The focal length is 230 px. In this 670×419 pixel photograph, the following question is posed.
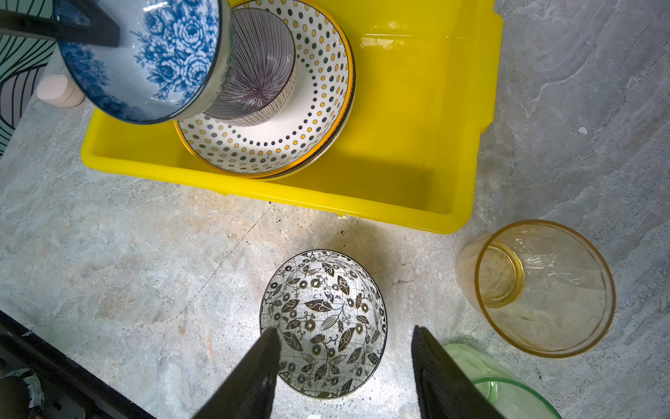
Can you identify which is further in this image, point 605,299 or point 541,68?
point 541,68

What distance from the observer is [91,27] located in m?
0.16

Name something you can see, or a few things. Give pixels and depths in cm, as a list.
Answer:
- black-white leafy bowl (326, 318): 25.7 cm

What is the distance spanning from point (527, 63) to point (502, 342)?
0.29 metres

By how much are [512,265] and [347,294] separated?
0.561 feet

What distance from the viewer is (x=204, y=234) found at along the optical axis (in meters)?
0.31

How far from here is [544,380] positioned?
8.80 inches

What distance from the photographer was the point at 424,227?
0.554ft

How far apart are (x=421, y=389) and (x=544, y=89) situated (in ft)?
1.06

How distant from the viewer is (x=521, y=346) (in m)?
0.15

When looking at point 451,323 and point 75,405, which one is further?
point 75,405

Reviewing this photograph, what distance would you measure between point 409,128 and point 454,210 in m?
0.14

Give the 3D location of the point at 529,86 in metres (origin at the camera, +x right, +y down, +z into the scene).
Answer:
(0.208, -0.127, 0.267)

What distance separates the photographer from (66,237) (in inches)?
13.45

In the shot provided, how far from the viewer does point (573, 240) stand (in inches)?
6.38

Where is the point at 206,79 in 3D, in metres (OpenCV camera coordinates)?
(-0.084, -0.072, 0.143)

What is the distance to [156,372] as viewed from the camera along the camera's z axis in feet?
0.94

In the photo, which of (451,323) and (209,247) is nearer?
(451,323)
